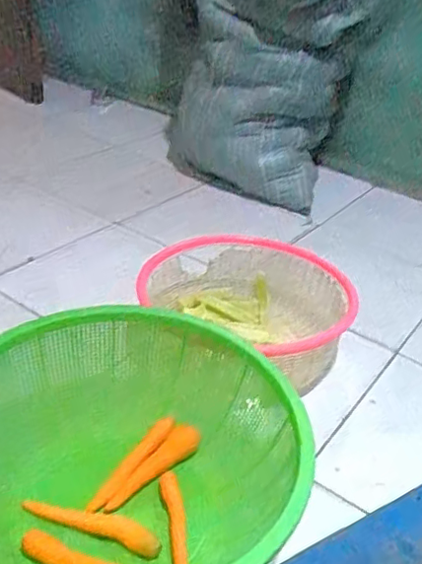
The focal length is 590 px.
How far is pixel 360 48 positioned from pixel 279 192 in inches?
13.45

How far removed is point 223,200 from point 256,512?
835 millimetres

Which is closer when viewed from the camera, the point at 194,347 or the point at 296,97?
the point at 194,347

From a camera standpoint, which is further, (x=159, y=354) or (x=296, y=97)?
(x=296, y=97)

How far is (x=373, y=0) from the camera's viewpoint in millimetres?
1089

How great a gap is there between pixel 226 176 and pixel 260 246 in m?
0.38

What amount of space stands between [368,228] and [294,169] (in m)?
0.22

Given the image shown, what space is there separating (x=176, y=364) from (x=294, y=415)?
0.605ft

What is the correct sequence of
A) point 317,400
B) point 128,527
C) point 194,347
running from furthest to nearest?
point 317,400 → point 194,347 → point 128,527

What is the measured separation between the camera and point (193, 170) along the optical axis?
1320 millimetres

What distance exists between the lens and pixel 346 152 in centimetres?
133.1

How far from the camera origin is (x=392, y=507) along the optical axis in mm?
535

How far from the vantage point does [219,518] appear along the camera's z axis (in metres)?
0.63

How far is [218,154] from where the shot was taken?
129.3 cm

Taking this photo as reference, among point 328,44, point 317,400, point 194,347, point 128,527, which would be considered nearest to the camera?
point 128,527

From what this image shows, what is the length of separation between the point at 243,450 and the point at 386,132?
89.0 cm

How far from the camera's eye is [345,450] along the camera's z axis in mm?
753

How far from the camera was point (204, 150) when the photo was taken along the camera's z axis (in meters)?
1.30

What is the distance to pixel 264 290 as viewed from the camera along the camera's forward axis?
0.98 meters

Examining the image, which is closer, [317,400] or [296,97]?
[317,400]

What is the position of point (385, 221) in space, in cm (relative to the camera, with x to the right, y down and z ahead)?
(38.0, -13.3, 127.3)

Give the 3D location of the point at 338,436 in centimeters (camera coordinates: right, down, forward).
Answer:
(16.7, 20.2, 77.2)

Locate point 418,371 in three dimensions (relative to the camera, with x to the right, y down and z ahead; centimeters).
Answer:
(30.9, 13.3, 86.9)
